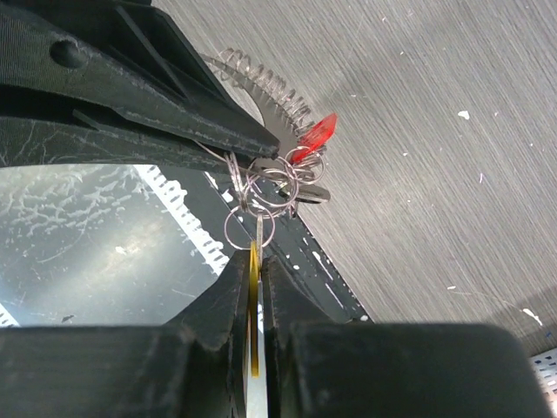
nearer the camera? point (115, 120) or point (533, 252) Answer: point (115, 120)
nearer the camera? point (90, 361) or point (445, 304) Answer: point (90, 361)
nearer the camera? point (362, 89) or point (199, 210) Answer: point (362, 89)
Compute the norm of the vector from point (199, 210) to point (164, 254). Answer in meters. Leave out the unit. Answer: 0.080
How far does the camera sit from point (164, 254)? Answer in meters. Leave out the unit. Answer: 0.467
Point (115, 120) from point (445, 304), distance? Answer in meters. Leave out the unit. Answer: 0.409
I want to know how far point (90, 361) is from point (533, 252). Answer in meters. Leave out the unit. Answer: 0.455
